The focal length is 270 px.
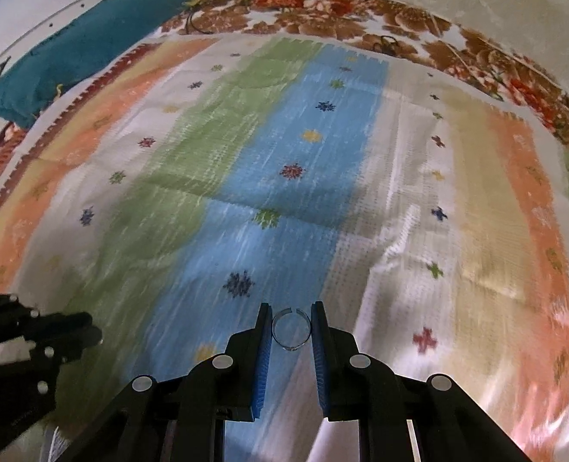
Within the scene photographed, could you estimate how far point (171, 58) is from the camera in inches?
16.11

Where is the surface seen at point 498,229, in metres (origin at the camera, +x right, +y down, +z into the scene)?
(0.215, -0.006, 0.203)

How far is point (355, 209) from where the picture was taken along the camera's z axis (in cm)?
21.6

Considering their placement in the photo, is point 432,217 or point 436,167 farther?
point 436,167

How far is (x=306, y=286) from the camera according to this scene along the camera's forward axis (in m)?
0.19

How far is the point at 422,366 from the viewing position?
148 millimetres

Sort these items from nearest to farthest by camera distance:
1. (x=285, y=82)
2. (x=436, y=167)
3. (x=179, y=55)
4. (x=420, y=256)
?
(x=420, y=256)
(x=436, y=167)
(x=285, y=82)
(x=179, y=55)

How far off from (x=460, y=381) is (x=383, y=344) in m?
0.07

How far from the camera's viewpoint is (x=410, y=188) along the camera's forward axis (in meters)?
0.23

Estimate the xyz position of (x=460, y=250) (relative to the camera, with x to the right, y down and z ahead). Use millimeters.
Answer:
(151, 14, 191)

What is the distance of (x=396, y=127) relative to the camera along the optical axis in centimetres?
27.4

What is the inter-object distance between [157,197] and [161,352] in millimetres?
143

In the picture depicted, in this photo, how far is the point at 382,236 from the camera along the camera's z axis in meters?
0.20

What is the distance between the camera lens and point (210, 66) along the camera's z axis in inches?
14.25

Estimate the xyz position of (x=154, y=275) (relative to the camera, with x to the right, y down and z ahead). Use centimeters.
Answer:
(-10.7, 3.5, 19.5)

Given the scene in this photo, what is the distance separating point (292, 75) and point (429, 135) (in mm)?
204

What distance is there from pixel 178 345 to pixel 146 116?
0.979 ft

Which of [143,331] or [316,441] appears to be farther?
[143,331]

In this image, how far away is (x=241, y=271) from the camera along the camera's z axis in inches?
7.68

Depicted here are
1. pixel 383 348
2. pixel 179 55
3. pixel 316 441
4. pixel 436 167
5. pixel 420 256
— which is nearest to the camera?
pixel 316 441

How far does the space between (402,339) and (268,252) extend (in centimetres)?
11.7

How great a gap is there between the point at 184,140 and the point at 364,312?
25.4 cm

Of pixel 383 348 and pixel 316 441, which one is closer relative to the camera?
pixel 316 441
